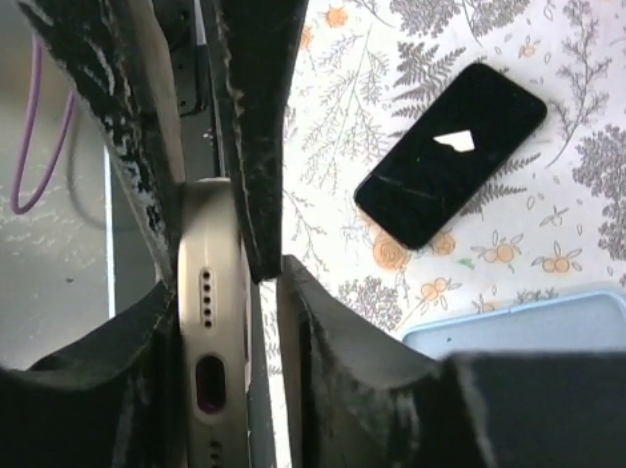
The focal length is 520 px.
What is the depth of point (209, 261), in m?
0.099
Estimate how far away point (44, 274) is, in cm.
55.9
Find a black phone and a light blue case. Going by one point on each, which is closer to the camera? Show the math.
Black phone: at (484, 116), depth ≈ 39.4 cm
Light blue case: at (590, 322), depth ≈ 34.9 cm
Comparison: 34.9 < 39.4
Closer to the camera: light blue case
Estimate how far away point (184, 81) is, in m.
0.518
